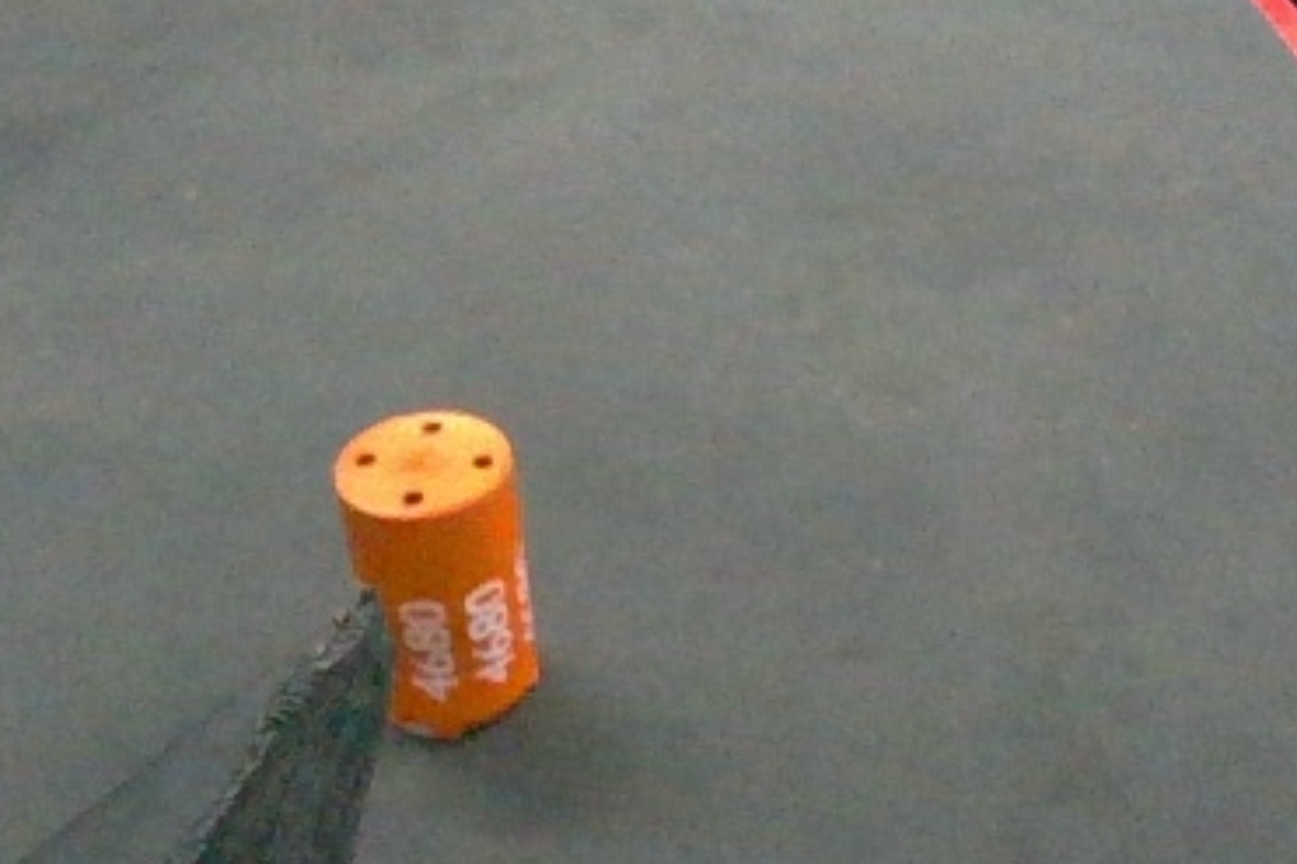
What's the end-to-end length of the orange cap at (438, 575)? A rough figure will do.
Measured end to end, the orange cap at (438, 575) is approximately 0.09 m.
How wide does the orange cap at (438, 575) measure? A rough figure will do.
The real width of the orange cap at (438, 575) is roughly 0.04 m.
